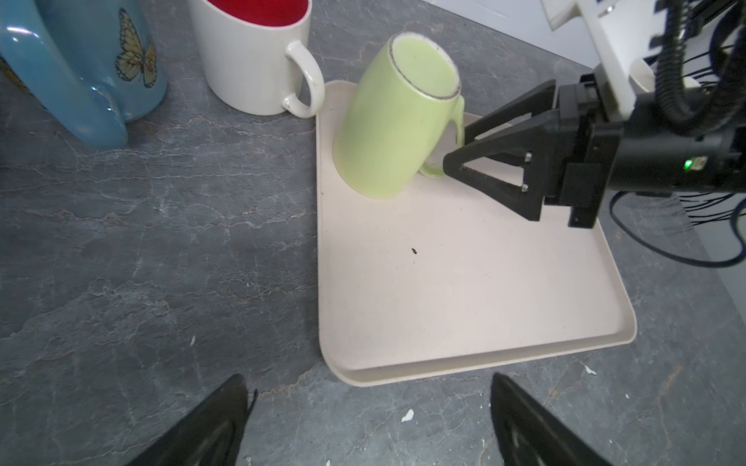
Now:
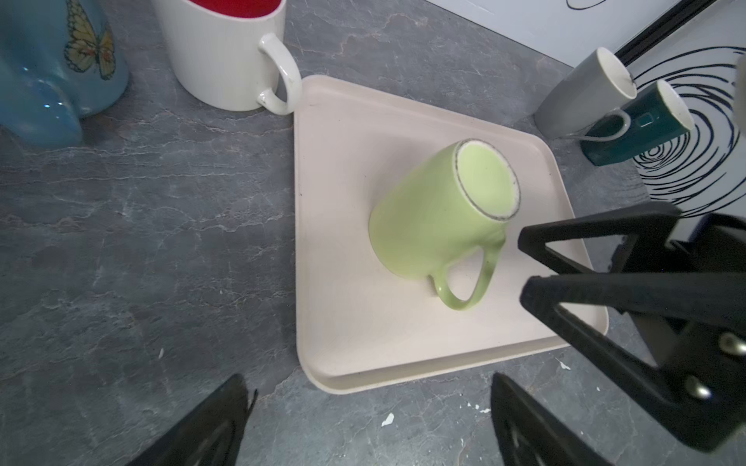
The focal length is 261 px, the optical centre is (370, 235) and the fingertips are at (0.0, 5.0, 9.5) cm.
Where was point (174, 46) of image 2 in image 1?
[208, 55]
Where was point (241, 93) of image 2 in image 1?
[267, 98]
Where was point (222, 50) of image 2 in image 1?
[251, 57]
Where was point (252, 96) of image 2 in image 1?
[277, 101]
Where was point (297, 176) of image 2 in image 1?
[319, 176]
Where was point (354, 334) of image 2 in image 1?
[373, 328]
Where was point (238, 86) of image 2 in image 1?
[265, 92]
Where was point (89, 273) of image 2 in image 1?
[130, 264]
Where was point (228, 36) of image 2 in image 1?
[257, 44]
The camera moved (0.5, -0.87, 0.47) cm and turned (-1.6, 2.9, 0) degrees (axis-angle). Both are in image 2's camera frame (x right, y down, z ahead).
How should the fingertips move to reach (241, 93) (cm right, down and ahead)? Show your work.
Same point in image 1: (267, 98)
Lens distortion: small
Without the rotation = (267, 98) rotated by (1.6, -2.9, 0) degrees = (250, 85)
Shift in x = 250 - 241 = 9 px, too small to triangulate
Depth ≈ 20.9 cm
Right of the camera ≈ -10.4 cm
Down from the camera ≈ -10.7 cm
From the fingertips = (right, down, depth) - fingertips = (-10.4, -10.7, 20.9) - (0.0, 5.0, 9.5) = (-10.4, -15.7, 11.4) cm
Would closing now pinch that exact spot? no
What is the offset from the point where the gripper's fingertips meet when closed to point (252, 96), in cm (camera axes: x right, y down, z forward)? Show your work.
Same point in image 1: (277, 101)
Lens distortion: small
Without the rotation = (277, 101) rotated by (1.6, -2.9, 0) degrees = (260, 89)
Shift in x = 260 - 252 = 8 px, too small to triangulate
Depth ≈ 21.6 cm
Right of the camera ≈ -9.8 cm
Down from the camera ≈ -10.8 cm
From the fingertips = (right, down, depth) - fingertips = (-9.8, -10.8, 21.6) - (0.0, 5.0, 9.5) = (-9.8, -15.8, 12.1) cm
Would closing now pinch that exact spot? no
